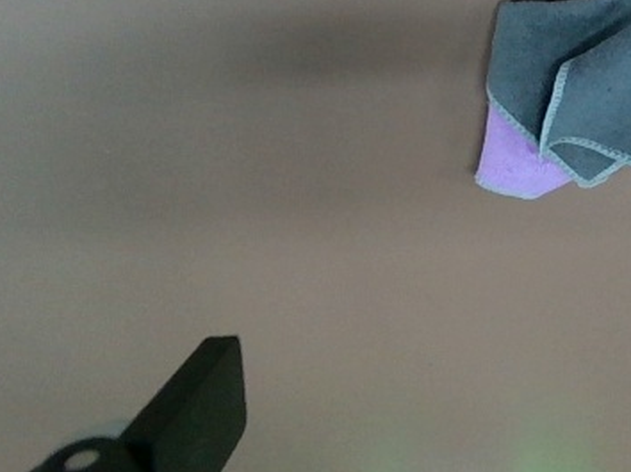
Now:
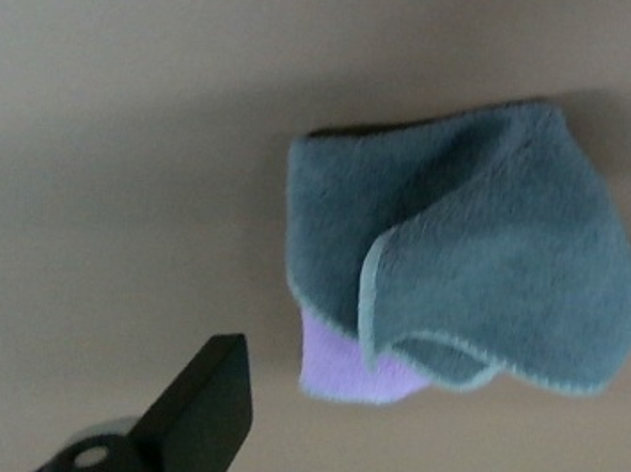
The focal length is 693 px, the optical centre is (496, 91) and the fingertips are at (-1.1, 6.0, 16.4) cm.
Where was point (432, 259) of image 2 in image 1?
[600, 76]
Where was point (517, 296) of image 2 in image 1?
out of view
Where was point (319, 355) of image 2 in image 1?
[497, 156]
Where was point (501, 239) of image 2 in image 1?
out of view
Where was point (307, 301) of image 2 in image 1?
[503, 111]
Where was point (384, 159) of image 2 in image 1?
[566, 15]
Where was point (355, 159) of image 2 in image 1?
[549, 14]
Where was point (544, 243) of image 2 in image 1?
out of view
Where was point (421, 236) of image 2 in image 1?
[596, 60]
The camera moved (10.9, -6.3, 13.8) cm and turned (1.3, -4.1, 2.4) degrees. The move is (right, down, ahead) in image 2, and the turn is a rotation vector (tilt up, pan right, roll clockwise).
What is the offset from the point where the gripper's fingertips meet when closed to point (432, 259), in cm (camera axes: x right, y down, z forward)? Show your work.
In image 1: (600, 76)
Lens distortion: small
With the camera's turn undone = (600, 76) rotated by (-1.3, 4.1, -2.4) degrees = (651, 86)
Disparity in x = 651 - 432 = 219 px
Pixels from centre = 651 - 496 = 155 px
Depth = (focal length × move right - pixels from centre × move ahead) / disparity = (693 × 10.9 - 155 × 13.8) / 219 = (7553.7 - 2139) / 219 = 5414.7 / 219 = 24.7 cm
Right of the camera = (x - centre x) × depth / focal length = (432 - 496) × 24.7 / 693 = -2.3 cm
Down from the camera = (y - centre y) × depth / focal length = (259 - 91) × 24.7 / 693 = 6.0 cm
Offset = (right, down, depth) - fingertips = (-2.3, 6.0, 24.7) - (-1.1, 6.0, 16.4) = (-1.2, 0.0, 8.3) cm
Would the fingertips close on that exact spot? no
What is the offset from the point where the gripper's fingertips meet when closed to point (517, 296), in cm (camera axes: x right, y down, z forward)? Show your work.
In image 1: out of view, so can't triangulate
Depth ≈ 26.4 cm
Right of the camera = (x - centre x) × depth / focal length = (517 - 496) × 26.4 / 693 = 0.8 cm
Down from the camera = (y - centre y) × depth / focal length = (296 - 91) × 26.4 / 693 = 7.8 cm
Offset = (right, down, depth) - fingertips = (0.8, 7.8, 26.4) - (-1.1, 6.0, 16.4) = (1.9, 1.8, 10.0) cm
Would the fingertips close on that exact spot? no
